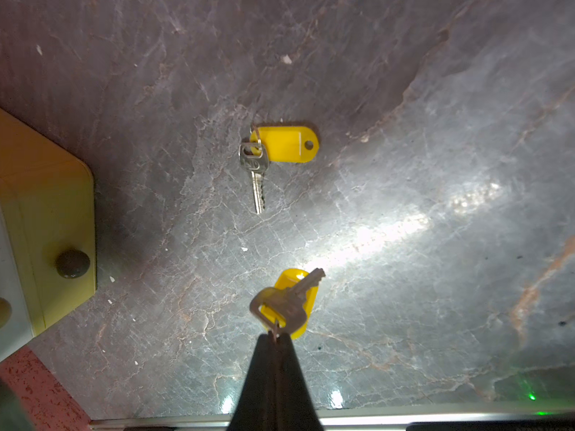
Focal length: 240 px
Compute the norm of the vector from pixel [392, 154] to pixel [59, 334]. Measure in inches.
Answer:
Going straight from pixel [392, 154] to pixel [59, 334] covers 25.1 in.
Give an estimate of the distance between pixel [93, 60] and pixel [458, 300]. Measure in inches.
Answer:
The segment joining pixel [93, 60] and pixel [458, 300] has a length of 12.7 in.
Need depth of pixel [392, 154] from the camera. Measure in inches.
Answer:
Measured from the camera, pixel [392, 154] is 5.8 in away.
Tell me which of pixel [59, 334] and pixel [219, 221] sits nearer to the lens.
Answer:
In the depth comparison of pixel [59, 334] and pixel [219, 221], the closer one is pixel [219, 221].
I'd like to know which is nearer the camera: pixel [534, 188] or pixel [93, 60].
Answer:
Depth-wise, of pixel [534, 188] and pixel [93, 60], the nearer is pixel [534, 188].
Give the depth of pixel [458, 300] relative to the camera. Measure in inches.
Answer:
The z-distance from the camera to pixel [458, 300] is 6.7 in.
Please determine how far apart pixel [219, 221] and pixel [534, 188] are. Measure in inches.
Answer:
The segment joining pixel [219, 221] and pixel [534, 188] has a length of 8.0 in.
